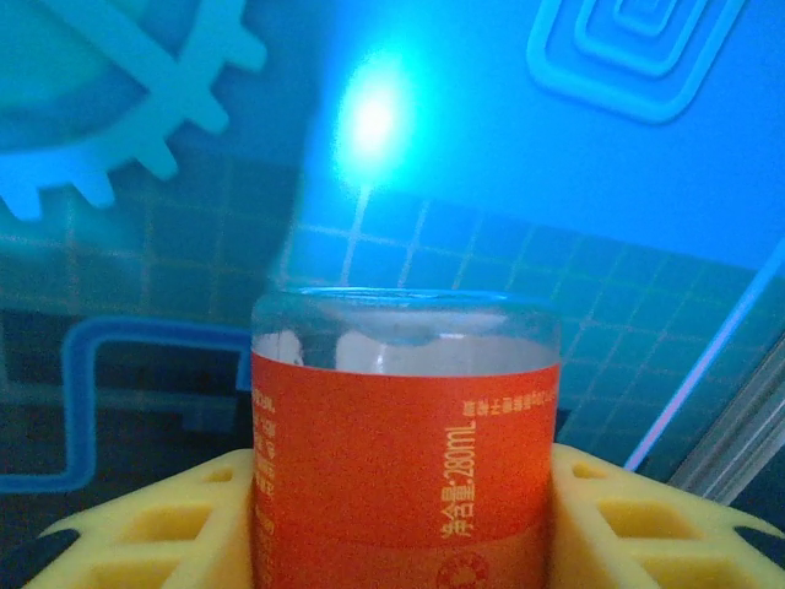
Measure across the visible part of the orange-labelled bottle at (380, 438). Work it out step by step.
Physical size ≈ 4.9 cm
Edges: (255, 438), (553, 440)
Size in pixels = √((553 - 255)² + (440 - 438)²) = 298 px
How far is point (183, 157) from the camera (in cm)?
24.6
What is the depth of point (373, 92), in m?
0.249
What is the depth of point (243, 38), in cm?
22.5
